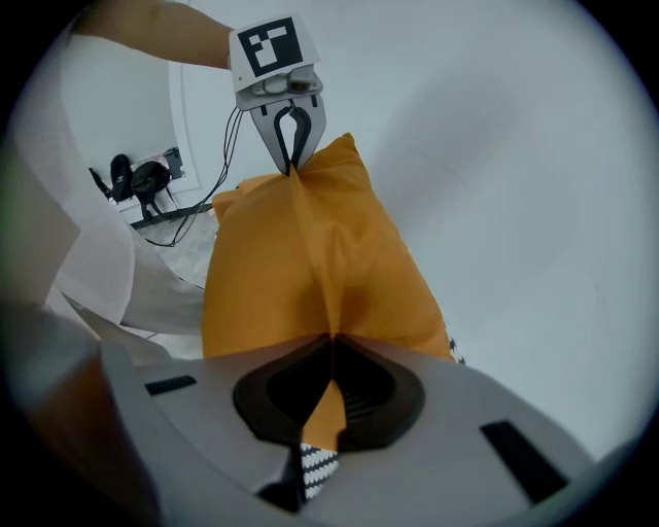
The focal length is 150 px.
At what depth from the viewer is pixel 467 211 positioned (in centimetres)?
27.8

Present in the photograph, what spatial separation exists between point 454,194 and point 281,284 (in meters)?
0.408

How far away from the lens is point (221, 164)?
976 millimetres

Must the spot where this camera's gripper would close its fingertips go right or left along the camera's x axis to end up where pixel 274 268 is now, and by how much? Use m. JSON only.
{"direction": "left", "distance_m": 0.047}

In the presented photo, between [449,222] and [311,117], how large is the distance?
1.199 ft

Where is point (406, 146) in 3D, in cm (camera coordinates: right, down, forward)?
(21.3, -33.7, 37.9)

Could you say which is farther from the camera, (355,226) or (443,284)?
(443,284)

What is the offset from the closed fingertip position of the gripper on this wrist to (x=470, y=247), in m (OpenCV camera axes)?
(0.315, -0.082, 0.182)

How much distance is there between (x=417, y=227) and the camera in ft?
1.372

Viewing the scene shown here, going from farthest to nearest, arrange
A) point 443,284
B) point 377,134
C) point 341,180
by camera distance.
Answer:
point 377,134, point 443,284, point 341,180

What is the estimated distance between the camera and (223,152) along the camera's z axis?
3.011 feet

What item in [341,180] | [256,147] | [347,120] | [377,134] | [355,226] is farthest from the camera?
[256,147]

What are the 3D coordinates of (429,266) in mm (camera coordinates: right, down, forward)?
(268, 17, 399)

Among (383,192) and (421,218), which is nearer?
(421,218)

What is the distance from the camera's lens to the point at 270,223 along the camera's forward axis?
153 mm

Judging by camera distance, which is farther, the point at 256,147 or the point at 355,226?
the point at 256,147

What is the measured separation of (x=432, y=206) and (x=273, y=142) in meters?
0.388

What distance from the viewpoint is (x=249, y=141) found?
938 millimetres

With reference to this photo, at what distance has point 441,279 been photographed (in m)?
0.371

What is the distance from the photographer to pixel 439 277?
37.7 centimetres

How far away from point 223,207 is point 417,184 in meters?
0.843

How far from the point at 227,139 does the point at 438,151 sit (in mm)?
1349

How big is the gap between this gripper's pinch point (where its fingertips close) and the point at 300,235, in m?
0.088

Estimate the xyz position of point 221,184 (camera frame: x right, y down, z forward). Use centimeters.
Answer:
(-96.8, -65.1, 110.0)

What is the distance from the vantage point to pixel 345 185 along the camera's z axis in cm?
18.8

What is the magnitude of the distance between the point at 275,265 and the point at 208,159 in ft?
4.737

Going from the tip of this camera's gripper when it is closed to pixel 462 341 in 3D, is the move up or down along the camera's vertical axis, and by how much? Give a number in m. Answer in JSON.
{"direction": "down", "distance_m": 0.163}
